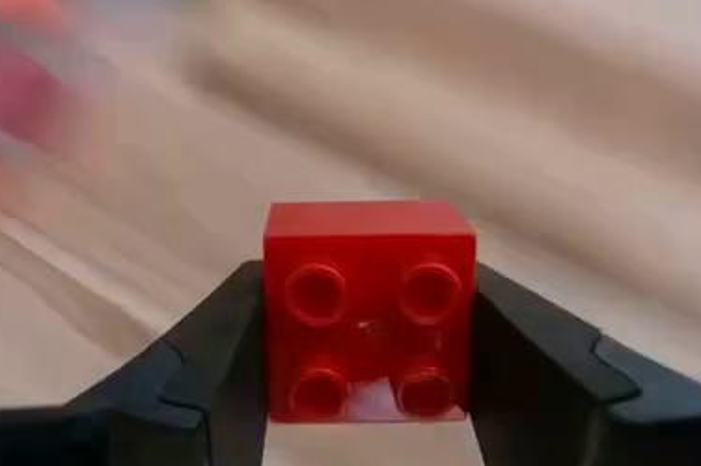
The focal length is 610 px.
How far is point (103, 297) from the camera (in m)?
0.23
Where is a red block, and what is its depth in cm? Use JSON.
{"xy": [368, 261], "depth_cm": 8.6}
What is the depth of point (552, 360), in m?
0.07
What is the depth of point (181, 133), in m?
0.24
